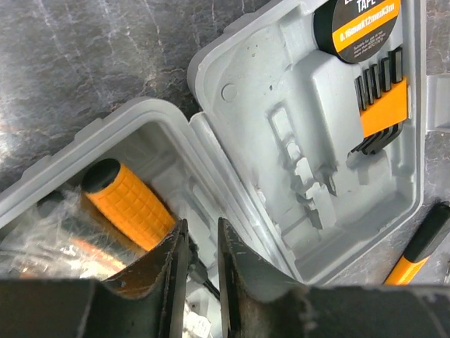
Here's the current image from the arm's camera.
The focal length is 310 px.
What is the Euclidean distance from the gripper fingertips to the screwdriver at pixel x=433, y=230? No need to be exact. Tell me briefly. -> The screwdriver at pixel x=433, y=230 sits 28 cm from the gripper's fingertips.
